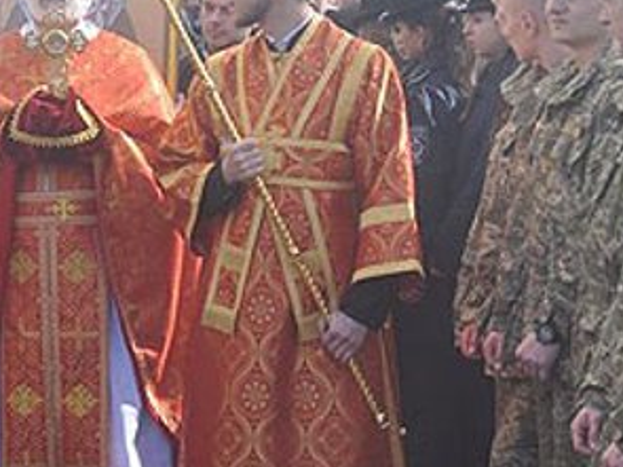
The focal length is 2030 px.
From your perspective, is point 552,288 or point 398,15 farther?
point 398,15

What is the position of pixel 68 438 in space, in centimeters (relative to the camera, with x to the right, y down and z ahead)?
(-67, 57, 561)

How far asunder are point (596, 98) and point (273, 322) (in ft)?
3.33

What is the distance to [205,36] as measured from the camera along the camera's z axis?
739cm

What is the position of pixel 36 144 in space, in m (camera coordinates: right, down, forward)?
(-0.75, -0.24, 5.52)

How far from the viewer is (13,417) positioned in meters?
5.63

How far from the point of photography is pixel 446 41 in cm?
733

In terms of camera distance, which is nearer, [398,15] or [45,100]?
[45,100]

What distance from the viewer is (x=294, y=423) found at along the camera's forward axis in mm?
5281

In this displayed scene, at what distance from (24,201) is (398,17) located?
2.09 metres

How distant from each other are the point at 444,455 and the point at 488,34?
1525 millimetres

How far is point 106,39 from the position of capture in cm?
579

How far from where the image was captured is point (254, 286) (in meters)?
5.29

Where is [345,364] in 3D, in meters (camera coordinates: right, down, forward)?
(0.09, 0.34, 5.28)

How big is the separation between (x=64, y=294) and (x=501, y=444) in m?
1.29

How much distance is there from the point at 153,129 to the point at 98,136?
0.63 feet

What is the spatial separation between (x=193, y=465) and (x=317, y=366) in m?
0.44

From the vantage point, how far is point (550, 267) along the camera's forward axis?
5.32 m

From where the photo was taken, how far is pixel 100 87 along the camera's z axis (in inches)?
224

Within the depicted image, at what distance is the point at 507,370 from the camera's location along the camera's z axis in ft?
18.4
